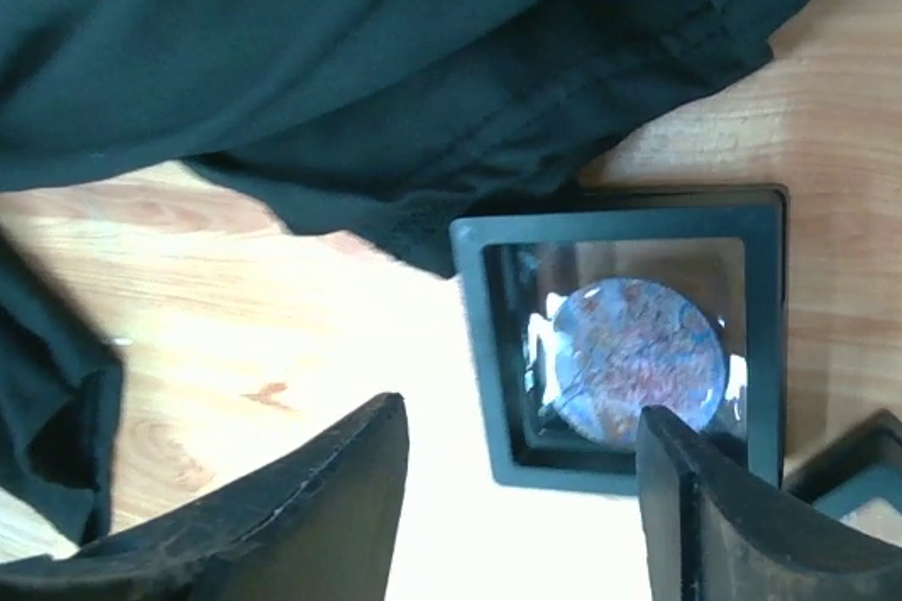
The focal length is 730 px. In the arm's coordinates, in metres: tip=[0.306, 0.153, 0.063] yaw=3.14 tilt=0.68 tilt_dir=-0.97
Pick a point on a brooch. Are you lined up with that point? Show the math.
Brooch: pixel (635, 359)
Spot straight below the gripper: (572, 364)
Gap right in the image ≈ 0.015 m
Gap up in the image ≈ 0.003 m
Image right, in the arm's axes = (cos(yaw), sin(yaw)) = (cos(3.14), sin(3.14)) = (-1.000, 0.002)
Image up, in the arm's axes = (-sin(yaw), cos(yaw)) = (-0.002, -1.000)
Move = gap right · image right + gap up · image up = 0.015 · (-1.000, 0.002) + 0.003 · (-0.002, -1.000) = (-0.015, -0.003) m
Goal = tip + move = (0.306, 0.153) + (-0.015, -0.003) = (0.291, 0.150) m
Distance to move = √((-0.015)² + (-0.003)²) = 0.015 m
Lined up (within 0.02 m)? 0.015 < 0.02, so yes
